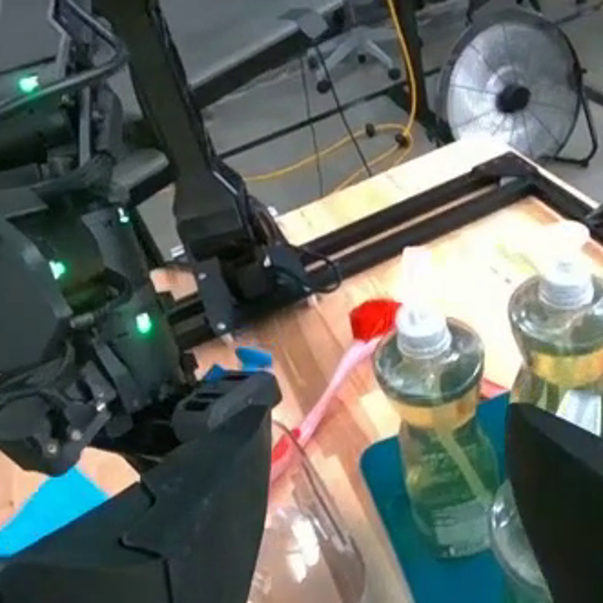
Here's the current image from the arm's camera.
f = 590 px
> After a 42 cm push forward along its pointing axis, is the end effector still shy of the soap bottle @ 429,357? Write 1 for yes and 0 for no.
0
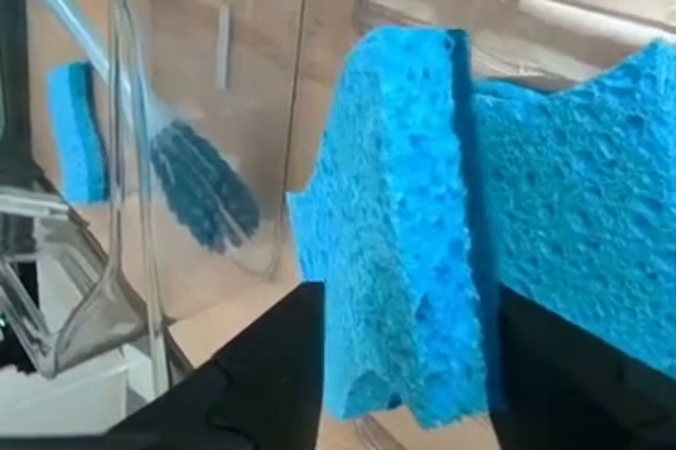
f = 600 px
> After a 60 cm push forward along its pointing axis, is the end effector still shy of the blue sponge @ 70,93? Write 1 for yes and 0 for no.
0
